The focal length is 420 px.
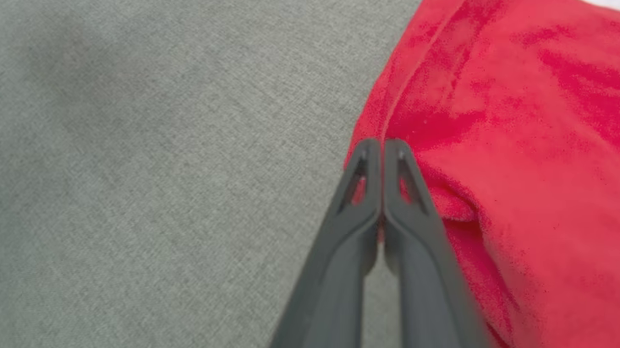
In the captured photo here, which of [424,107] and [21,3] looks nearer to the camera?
[424,107]

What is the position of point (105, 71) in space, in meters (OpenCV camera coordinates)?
(-0.114, -0.059, 0.249)

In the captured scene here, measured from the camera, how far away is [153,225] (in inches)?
7.64

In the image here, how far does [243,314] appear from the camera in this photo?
16.5 centimetres

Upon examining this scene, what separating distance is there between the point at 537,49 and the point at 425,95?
5.2 cm

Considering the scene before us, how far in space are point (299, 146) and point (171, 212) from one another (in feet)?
0.20

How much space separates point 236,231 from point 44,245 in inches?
3.71

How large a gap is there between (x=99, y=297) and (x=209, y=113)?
91 mm

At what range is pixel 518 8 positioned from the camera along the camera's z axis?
15.2 cm

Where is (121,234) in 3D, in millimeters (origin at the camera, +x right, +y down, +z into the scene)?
(-80, 25, 198)

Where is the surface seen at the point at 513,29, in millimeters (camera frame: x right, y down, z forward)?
(80, -57, 148)

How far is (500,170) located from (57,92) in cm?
24.3

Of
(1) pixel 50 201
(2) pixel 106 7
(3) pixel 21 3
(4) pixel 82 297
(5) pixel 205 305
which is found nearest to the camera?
(5) pixel 205 305

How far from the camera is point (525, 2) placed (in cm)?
15.2

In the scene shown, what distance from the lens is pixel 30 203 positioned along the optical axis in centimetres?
22.5

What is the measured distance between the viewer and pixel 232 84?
8.57 inches

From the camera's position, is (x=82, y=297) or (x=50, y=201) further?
(x=50, y=201)

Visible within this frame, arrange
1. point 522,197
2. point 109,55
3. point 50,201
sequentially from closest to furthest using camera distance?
1. point 522,197
2. point 50,201
3. point 109,55

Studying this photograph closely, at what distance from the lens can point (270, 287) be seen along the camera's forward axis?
166 mm

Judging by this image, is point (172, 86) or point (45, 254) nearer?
point (45, 254)

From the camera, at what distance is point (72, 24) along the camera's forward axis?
28.0 centimetres

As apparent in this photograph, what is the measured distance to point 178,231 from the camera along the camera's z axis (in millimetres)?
189

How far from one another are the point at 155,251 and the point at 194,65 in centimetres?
10.0
